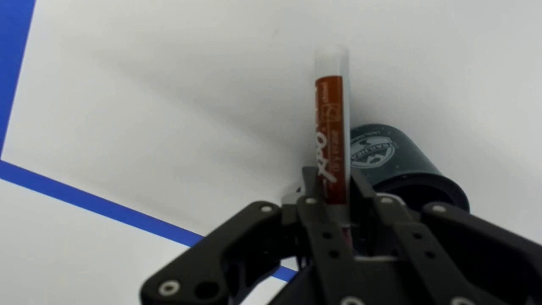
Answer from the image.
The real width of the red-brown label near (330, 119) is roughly 1.3 cm.
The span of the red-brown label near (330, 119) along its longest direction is 6.2 cm.
